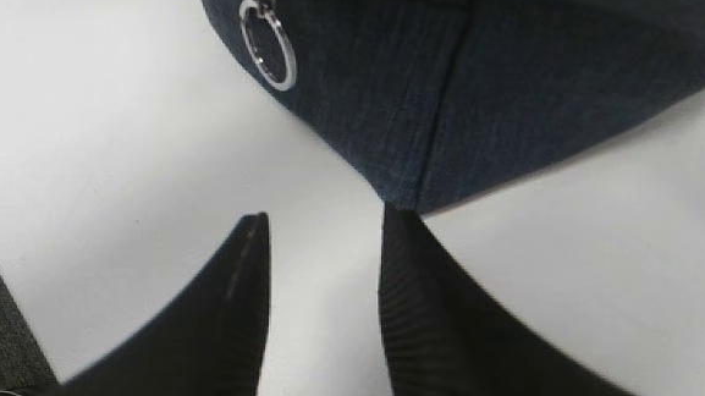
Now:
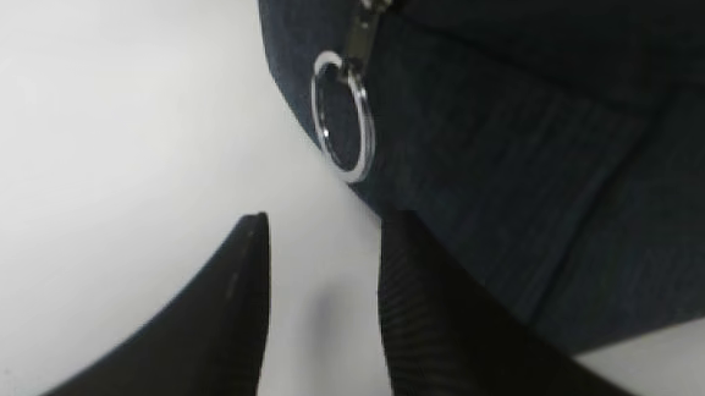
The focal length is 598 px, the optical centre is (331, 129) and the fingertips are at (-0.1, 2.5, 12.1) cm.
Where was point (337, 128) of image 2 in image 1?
[268, 54]
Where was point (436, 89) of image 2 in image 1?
[324, 10]
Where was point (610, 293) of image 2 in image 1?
[475, 147]
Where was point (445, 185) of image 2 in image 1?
[345, 77]
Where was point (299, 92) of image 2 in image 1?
[233, 32]
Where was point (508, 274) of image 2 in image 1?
[398, 139]
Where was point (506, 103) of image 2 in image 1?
[370, 12]
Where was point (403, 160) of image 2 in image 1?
[316, 65]
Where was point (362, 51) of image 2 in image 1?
out of view
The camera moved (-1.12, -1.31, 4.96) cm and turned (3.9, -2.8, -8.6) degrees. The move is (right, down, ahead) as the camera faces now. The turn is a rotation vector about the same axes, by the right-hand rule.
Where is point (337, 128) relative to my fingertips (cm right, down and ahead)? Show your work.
Match in image 1: (268, 54)
Lens distortion: small
Corrected for the turn = (268, 54) rotated by (-3.9, 2.8, 8.6) degrees = (306, 89)
Parallax in y = 89 - 128 = -39 px
Pixels from centre = 89 - 129 = -40 px
Depth = (focal length · move down - pixels from centre · move ahead) / parallax = (598 · (-1.31) - (-40) · 4.96) / (-39) = (-783.38 - (-198.4)) / (-39) = -584.98 / (-39) = 15.0 cm
Right of the camera = (x - centre x) · depth / focal length = (337 - 331) · 15.0 / 598 = 0.2 cm
Down from the camera = (y - centre y) · depth / focal length = (128 - 129) · 15.0 / 598 = 0.0 cm
Offset = (right, down, depth) - fingertips = (0.2, 0.0, 15.0) - (-0.1, 2.5, 12.1) = (0.3, -2.5, 2.9) cm
Is that point where the fingertips would close? no
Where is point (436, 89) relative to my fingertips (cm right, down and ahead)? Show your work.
Match in image 1: (324, 10)
Lens distortion: small
Corrected for the turn = (324, 10) rotated by (-3.9, 2.8, 8.6) degrees = (368, 54)
Parallax in x = 368 - 436 = -68 px
Pixels from centre = 368 - 331 = 37 px
Depth = (focal length · move right - pixels from centre · move ahead) / parallax = (598 · (-1.12) - 37 · 4.96) / (-68) = (-669.76 - 183.52) / (-68) = -853.28 / (-68) = 12.5 cm
Right of the camera = (x - centre x) · depth / focal length = (436 - 331) · 12.5 / 598 = 2.2 cm
Down from the camera = (y - centre y) · depth / focal length = (89 - 129) · 12.5 / 598 = -0.8 cm
Offset = (right, down, depth) - fingertips = (2.2, -0.8, 12.5) - (-0.1, 2.5, 12.1) = (2.3, -3.3, 0.4) cm
Is that point where the fingertips would close? no
